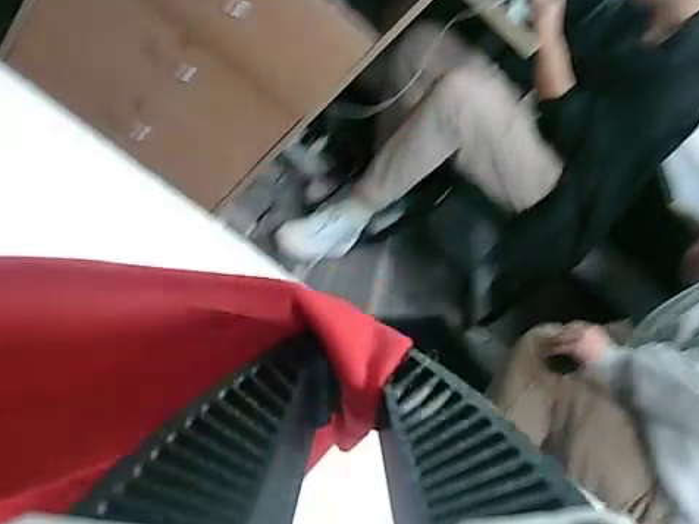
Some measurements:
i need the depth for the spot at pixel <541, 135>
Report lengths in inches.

67.0 inches

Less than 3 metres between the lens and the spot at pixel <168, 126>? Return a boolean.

True

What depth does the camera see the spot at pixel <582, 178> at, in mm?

1705 millimetres

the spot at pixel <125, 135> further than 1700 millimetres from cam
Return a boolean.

False

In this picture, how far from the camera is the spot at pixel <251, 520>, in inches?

3.4 inches

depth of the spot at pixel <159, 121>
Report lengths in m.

1.317 metres

